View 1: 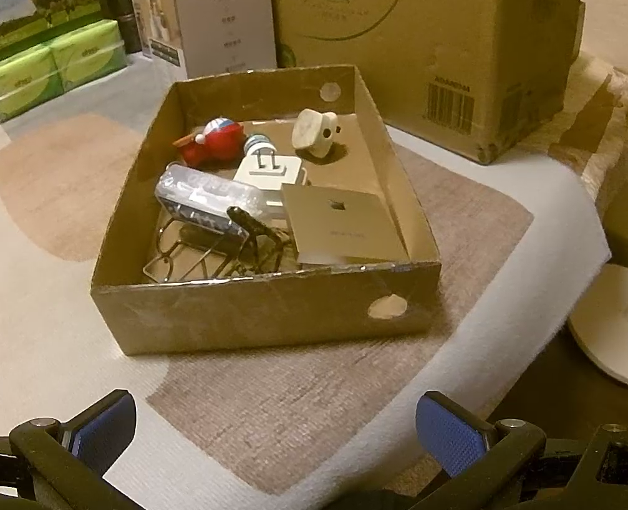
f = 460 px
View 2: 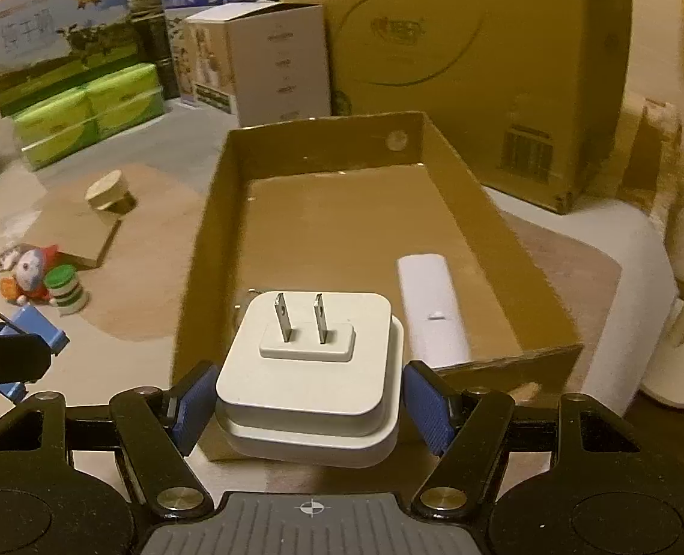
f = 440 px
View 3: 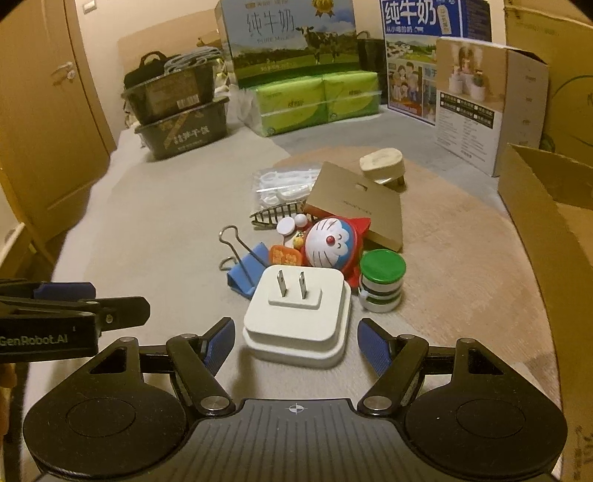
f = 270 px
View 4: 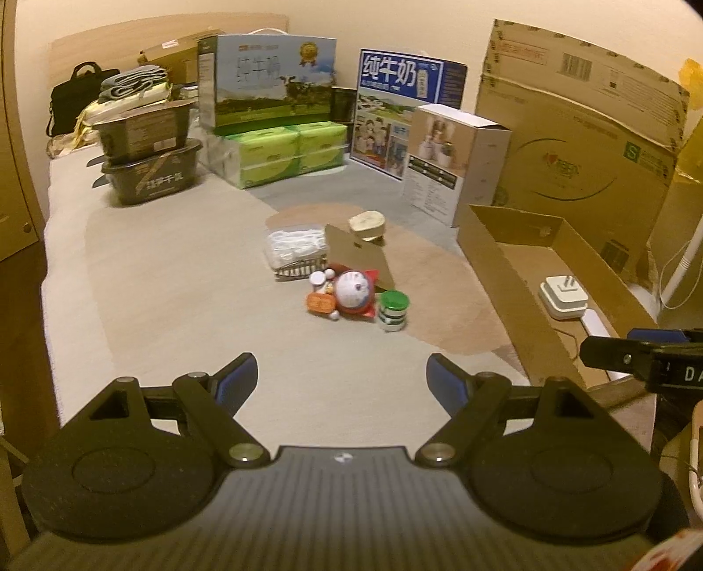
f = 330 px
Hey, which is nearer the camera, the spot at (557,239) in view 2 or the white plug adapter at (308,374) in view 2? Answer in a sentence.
Of the two, the spot at (557,239) in view 2 and the white plug adapter at (308,374) in view 2, the one nearest the camera is the white plug adapter at (308,374) in view 2.
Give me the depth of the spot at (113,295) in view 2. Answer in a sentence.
The picture puts the spot at (113,295) in view 2 at a depth of 35.0 cm.
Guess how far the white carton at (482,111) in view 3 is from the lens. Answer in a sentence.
The distance from the camera to the white carton at (482,111) in view 3 is 26.1 cm.
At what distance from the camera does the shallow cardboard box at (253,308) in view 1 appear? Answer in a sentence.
From where the picture was taken, the shallow cardboard box at (253,308) in view 1 is about 27.2 cm away.
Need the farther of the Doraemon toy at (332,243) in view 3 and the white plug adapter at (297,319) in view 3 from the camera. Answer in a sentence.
Given the Doraemon toy at (332,243) in view 3 and the white plug adapter at (297,319) in view 3, the farther one from the lens is the Doraemon toy.
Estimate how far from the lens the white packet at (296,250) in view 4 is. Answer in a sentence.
From the lens, the white packet at (296,250) in view 4 is about 39.8 cm away.
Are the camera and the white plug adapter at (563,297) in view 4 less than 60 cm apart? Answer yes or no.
Yes
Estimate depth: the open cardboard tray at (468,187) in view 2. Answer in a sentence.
The open cardboard tray at (468,187) in view 2 has a depth from the camera of 35.5 cm.
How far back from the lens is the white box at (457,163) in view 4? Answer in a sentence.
In camera coordinates, the white box at (457,163) in view 4 has a depth of 47.4 cm.
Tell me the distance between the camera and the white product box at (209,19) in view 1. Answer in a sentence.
The white product box at (209,19) in view 1 lies at roughly 50.3 cm from the camera.
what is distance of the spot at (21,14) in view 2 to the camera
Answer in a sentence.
The range from the camera to the spot at (21,14) in view 2 is 47.7 cm.
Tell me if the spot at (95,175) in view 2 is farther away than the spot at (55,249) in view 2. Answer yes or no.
Yes
